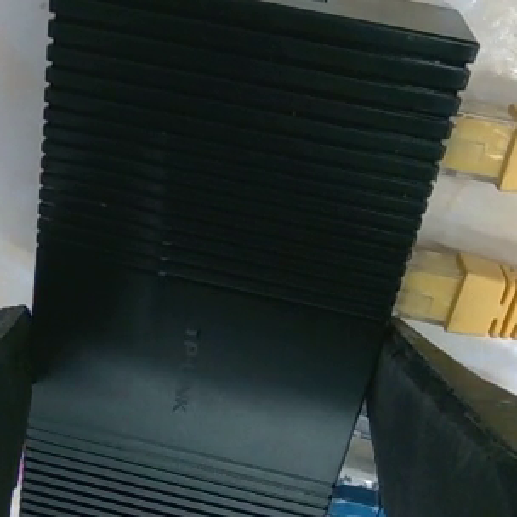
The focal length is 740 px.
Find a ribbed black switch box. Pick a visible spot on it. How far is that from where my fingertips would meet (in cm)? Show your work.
Where the fingertips would meet: at (195, 334), depth ≈ 14.9 cm
Ribbed black switch box: at (250, 109), depth ≈ 11.5 cm
Forward = object depth - fingertip depth = 11.5 - 14.9 = -3.4 cm
Right of the fingertips ≈ 0.9 cm
Down from the fingertips ≈ -3.9 cm
Distance = sqrt(forward^2 + right^2 + down^2) = sqrt((-3.4)^2 + 0.9^2 + (-3.9)^2) = 5.3 cm
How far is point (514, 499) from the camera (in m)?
0.075
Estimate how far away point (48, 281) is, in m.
0.135
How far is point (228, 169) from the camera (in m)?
0.119
